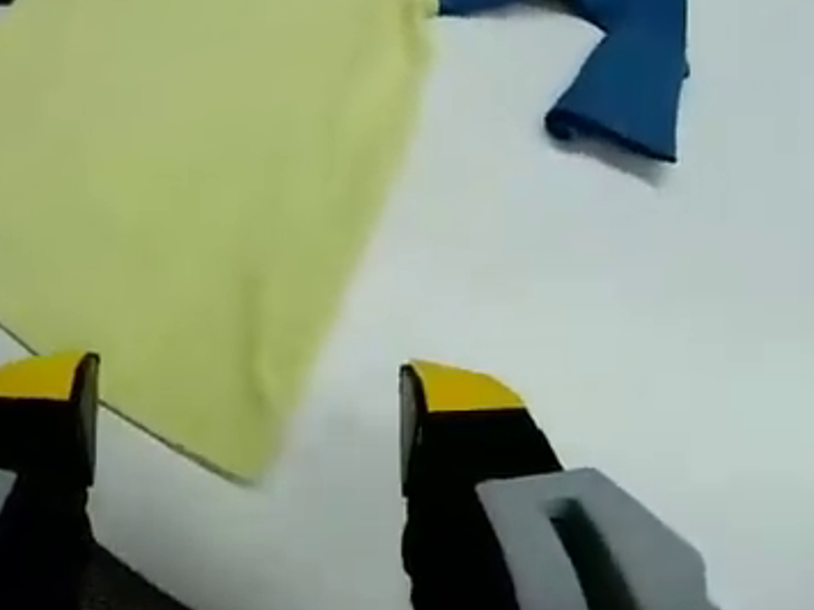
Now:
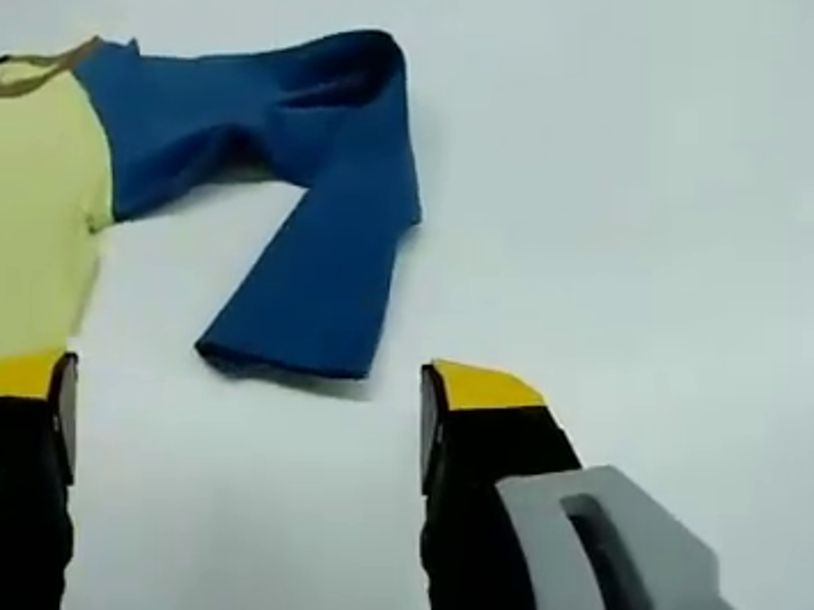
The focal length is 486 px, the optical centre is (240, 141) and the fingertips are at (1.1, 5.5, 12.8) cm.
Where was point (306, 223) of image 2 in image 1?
[621, 46]
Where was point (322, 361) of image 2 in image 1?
[648, 140]
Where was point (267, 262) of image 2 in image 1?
[591, 69]
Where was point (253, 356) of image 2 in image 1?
[597, 126]
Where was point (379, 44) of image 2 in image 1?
out of view
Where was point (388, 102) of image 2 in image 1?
out of view
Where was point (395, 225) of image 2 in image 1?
[682, 67]
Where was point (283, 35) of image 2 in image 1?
out of view
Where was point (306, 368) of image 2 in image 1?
[637, 144]
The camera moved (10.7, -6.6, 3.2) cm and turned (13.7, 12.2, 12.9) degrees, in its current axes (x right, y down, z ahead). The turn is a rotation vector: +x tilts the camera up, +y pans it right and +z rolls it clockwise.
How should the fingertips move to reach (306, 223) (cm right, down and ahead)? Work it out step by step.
Same point in image 1: (621, 46)
Lens distortion: too large to triangulate
Estimated depth ≈ 19.4 cm
Right of the camera = (x − centre x) × depth / focal length = (306 − 240) × 19.4 / 486 = 2.6 cm
Down from the camera = (y − centre y) × depth / focal length = (223 − 141) × 19.4 / 486 = 3.3 cm
From the fingertips = (right, down, depth) − fingertips = (2.6, 3.3, 19.4) − (1.1, 5.5, 12.8) = (1.5, -2.2, 6.6) cm
Between the fingers? no
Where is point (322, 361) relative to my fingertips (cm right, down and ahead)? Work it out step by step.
Same point in image 1: (648, 140)
Lens distortion: too large to triangulate
Estimated depth ≈ 14.8 cm
Right of the camera ≈ 2.7 cm
Down from the camera ≈ 7.3 cm
From the fingertips = (right, down, depth) − fingertips = (2.7, 7.3, 14.8) − (1.1, 5.5, 12.8) = (1.6, 1.8, 2.0) cm
Between the fingers? no
